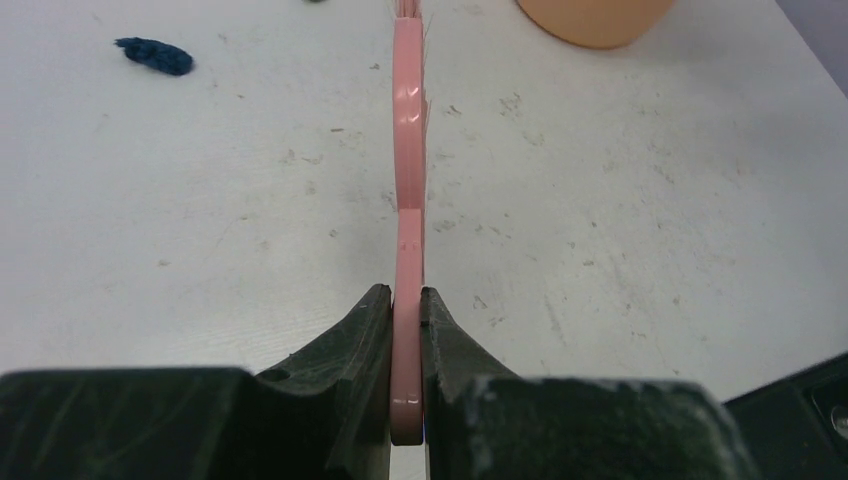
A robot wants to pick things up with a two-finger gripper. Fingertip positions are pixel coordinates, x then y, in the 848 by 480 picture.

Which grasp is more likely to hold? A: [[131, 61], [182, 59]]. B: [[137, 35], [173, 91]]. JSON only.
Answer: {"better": "B", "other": "too_narrow"}

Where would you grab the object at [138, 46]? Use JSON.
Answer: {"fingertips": [[142, 87], [172, 33]]}

